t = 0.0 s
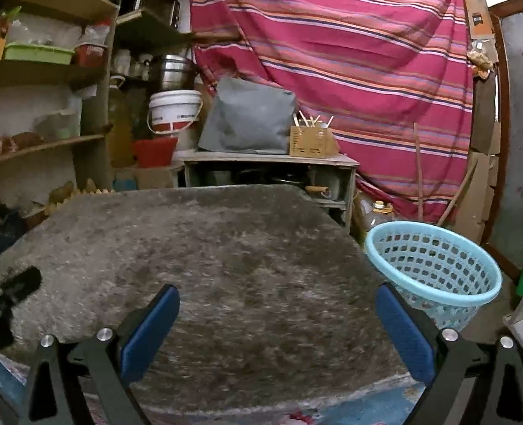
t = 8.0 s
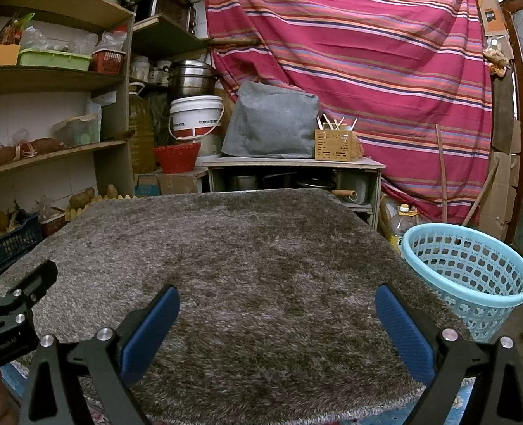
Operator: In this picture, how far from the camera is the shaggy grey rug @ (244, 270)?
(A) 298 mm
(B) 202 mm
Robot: A
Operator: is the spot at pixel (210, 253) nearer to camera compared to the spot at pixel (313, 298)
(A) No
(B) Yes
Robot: A
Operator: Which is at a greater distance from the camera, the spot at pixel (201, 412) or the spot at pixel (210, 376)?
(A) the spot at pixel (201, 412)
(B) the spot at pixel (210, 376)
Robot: B
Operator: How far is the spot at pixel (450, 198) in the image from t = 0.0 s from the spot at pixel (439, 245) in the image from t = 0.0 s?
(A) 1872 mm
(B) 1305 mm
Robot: B
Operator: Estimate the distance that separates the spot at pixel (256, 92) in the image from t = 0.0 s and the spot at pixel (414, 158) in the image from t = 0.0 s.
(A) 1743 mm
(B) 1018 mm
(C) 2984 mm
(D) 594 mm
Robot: B
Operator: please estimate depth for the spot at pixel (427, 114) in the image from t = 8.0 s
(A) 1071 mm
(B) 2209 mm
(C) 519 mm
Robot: A
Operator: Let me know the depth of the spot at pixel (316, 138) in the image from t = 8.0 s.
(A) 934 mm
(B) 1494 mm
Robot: A
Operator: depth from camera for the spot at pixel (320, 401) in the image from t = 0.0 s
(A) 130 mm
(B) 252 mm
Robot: A
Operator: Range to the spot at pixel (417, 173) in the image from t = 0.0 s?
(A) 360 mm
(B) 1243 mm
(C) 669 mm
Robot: B
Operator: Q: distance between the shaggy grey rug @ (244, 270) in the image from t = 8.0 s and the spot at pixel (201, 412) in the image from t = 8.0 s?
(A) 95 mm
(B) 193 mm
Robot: B
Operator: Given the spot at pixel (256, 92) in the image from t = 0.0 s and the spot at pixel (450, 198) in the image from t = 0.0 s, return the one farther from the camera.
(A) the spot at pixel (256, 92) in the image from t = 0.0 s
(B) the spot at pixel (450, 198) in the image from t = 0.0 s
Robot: B
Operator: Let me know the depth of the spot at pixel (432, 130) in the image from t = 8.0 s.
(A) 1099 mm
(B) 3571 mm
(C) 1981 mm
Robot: A
